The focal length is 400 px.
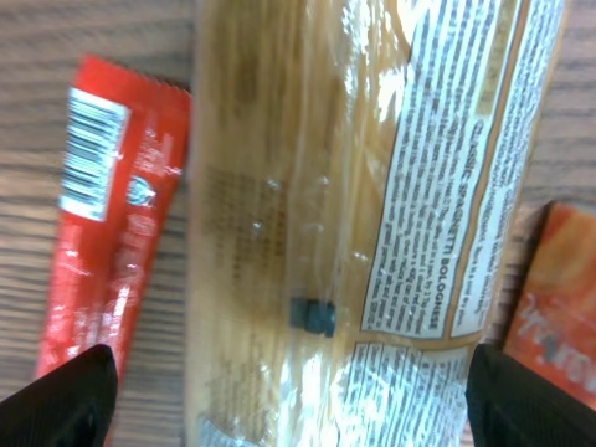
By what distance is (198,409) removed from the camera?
11.2 cm

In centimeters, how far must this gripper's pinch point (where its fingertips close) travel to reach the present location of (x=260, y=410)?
1.5

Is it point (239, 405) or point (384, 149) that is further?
point (239, 405)

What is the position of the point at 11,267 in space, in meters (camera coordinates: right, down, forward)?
(-0.092, 0.014, 0.126)

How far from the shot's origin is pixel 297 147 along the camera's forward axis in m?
0.080

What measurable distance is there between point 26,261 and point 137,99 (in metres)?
0.066

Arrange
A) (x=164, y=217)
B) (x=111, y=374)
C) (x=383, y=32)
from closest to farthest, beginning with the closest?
1. (x=383, y=32)
2. (x=111, y=374)
3. (x=164, y=217)

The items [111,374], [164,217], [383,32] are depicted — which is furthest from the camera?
[164,217]

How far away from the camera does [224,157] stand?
87 mm

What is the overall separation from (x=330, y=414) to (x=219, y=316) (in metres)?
0.036

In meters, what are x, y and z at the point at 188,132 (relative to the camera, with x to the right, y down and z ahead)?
(-0.030, -0.024, 0.107)

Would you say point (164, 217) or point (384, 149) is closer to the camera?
point (384, 149)

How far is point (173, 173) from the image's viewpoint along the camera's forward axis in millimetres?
110

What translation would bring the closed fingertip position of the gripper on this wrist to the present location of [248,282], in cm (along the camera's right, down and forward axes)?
(-0.7, -2.1, -0.3)

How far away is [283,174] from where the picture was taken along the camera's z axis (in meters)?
0.083

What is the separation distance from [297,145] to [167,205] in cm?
5.0

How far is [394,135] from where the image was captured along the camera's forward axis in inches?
3.04

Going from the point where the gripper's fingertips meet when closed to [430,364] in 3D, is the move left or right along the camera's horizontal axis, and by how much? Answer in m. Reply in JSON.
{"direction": "right", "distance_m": 0.034}

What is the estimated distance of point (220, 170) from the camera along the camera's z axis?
89 mm

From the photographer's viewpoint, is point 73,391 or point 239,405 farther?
point 239,405

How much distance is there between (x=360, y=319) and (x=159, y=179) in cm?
6.5

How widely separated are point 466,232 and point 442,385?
3.7 centimetres

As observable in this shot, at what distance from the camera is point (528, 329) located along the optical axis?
0.122 metres

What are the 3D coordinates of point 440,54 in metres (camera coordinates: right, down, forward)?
(0.025, -0.030, 0.073)

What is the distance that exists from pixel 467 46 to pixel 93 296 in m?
0.116

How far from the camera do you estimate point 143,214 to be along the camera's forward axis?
0.367 ft

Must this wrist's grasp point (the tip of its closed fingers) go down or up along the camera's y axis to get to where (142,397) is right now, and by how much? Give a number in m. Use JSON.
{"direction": "down", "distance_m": 0.027}
